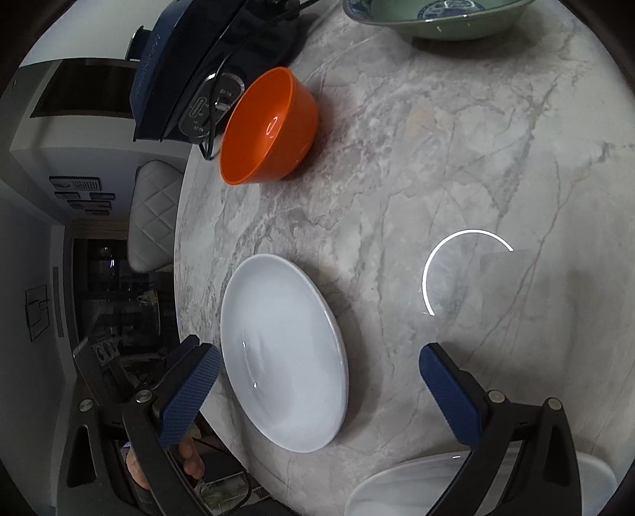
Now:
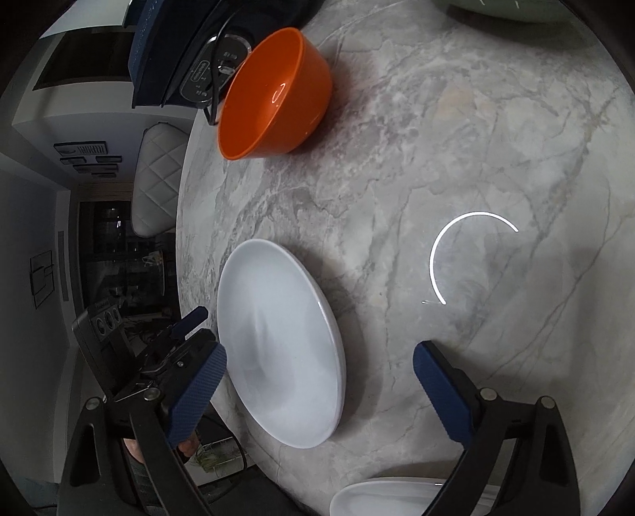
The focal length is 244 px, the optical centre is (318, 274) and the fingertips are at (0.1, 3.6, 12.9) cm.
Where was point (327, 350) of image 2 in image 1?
[330, 349]
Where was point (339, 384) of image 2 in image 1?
[343, 381]
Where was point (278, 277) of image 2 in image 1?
[280, 288]
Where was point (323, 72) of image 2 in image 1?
[310, 105]
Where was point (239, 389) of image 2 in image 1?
[246, 408]
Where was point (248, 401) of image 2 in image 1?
[255, 416]
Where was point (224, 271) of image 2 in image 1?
[226, 291]
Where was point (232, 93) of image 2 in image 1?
[230, 127]
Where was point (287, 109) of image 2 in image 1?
[281, 138]
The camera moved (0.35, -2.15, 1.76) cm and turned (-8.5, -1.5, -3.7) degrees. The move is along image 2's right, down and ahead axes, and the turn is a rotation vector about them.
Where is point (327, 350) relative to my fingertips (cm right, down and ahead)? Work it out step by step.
In image 1: (330, 349)
Lens distortion: small
Corrected for the turn = (330, 349) rotated by (8.5, 1.5, 3.7) degrees = (332, 312)
Parallax in y = 312 - 350 = -38 px
Pixels from centre = 312 - 274 = 38 px
Depth = (focal length × move down - pixels from centre × move ahead) / parallax = (244 × (-2.15) - 38 × 1.76) / (-38) = (-524.6 - 66.88) / (-38) = -591.48 / (-38) = 15.6 cm
Right of the camera = (x - centre x) × depth / focal length = (327 - 318) × 15.6 / 244 = 0.6 cm
Down from the camera = (y - centre y) × depth / focal length = (350 - 274) × 15.6 / 244 = 4.9 cm
From the fingertips = (right, down, depth) - fingertips = (0.6, 4.9, 15.6) - (0.1, 3.6, 12.9) = (0.5, 1.3, 2.7) cm
If I closed now, would that point be between the fingertips? no
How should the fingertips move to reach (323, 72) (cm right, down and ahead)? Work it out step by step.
In image 1: (310, 105)
Lens distortion: too large to triangulate
Depth by eye ≈ 11.3 cm
Right of the camera ≈ 0.3 cm
Down from the camera ≈ -12.6 cm
From the fingertips = (right, down, depth) - fingertips = (0.3, -12.6, 11.3) - (0.1, 3.6, 12.9) = (0.2, -16.2, -1.6) cm
If I closed now, would that point be between the fingertips? no
